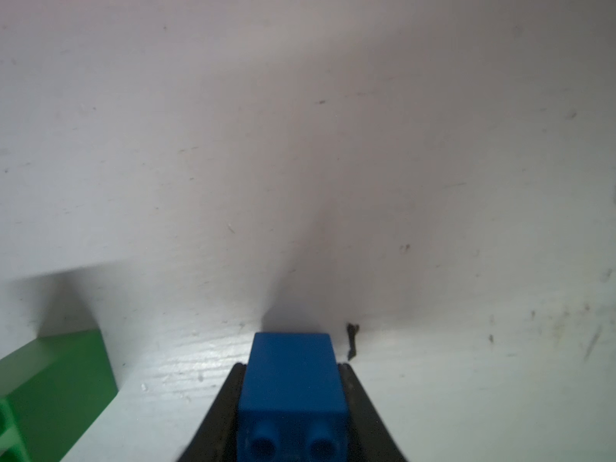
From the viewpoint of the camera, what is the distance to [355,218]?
0.106 m

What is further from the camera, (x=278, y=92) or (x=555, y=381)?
(x=555, y=381)

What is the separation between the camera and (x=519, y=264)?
11.2cm

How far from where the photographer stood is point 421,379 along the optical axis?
0.121 metres

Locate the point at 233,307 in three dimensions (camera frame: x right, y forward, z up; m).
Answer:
(-0.032, 0.108, -0.030)

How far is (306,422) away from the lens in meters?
0.069

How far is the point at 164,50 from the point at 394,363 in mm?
150

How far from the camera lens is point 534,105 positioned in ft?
0.334

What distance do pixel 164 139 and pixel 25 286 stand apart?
86 mm

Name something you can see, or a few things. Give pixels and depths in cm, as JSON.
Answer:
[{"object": "small square blue plastic brick", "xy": [292, 384], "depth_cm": 7.8}]

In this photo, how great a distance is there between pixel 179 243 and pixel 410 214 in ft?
0.307

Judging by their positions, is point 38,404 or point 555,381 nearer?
point 38,404

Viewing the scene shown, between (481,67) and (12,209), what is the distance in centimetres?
18.9

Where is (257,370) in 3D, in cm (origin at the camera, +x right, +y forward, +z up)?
(-1.7, 8.4, -4.2)

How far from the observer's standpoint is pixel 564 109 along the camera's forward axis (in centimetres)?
10.3

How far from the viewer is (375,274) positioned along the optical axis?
11.1 cm

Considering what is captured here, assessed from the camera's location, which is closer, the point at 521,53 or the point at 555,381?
the point at 521,53

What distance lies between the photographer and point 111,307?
105mm
